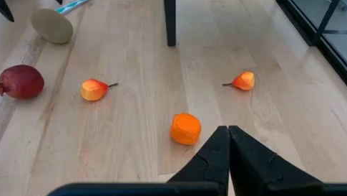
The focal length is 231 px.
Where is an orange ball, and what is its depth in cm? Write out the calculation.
Location: (186, 128)
Edge pixels: (182, 144), (189, 113)
Apparent size = sqrt((189 - 182)^2 + (144 - 113)^2) = 32 px
Actual size ≈ 4.0 cm
Distance = focal length * actual size / apparent size = 231 * 4.0 / 32 = 28.9 cm
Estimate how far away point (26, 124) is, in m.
0.30
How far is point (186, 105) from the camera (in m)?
0.35
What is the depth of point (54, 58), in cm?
38.7
